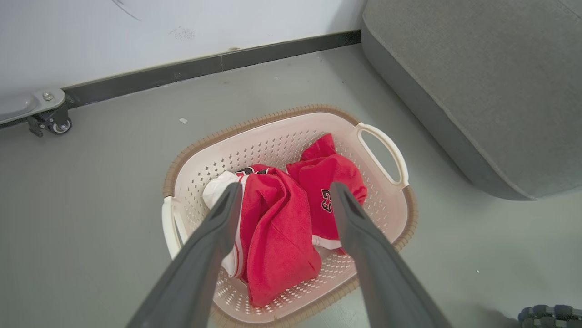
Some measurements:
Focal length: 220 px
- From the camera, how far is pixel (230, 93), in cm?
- 54.0 cm
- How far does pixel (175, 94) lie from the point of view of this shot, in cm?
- 50.4 cm
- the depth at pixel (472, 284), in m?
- 0.414 m
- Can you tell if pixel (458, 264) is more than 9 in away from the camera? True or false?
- true
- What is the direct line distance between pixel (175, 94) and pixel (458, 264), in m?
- 0.692 m
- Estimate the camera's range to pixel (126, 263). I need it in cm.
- 33.7 cm
